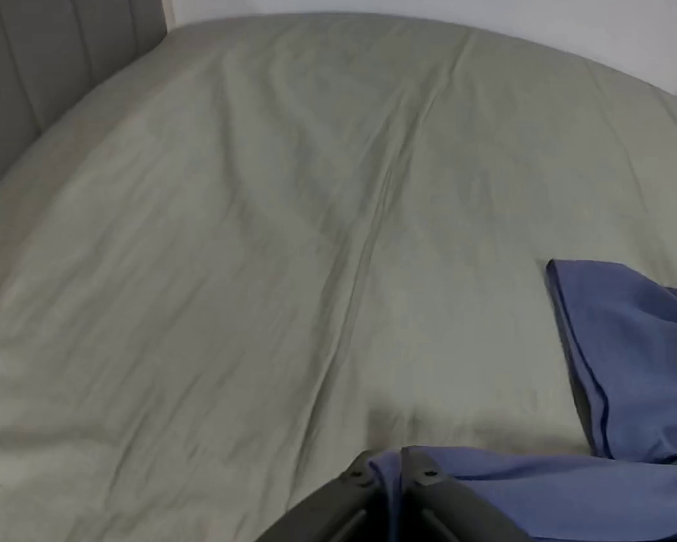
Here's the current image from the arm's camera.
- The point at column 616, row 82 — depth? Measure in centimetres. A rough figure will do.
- 58 cm
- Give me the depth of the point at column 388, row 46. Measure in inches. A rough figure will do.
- 22 in
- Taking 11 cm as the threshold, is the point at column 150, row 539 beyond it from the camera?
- yep
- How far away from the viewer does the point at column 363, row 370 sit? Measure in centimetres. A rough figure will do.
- 21 cm
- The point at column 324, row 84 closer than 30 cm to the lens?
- nope
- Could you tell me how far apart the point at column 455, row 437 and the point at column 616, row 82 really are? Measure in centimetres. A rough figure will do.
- 85 cm
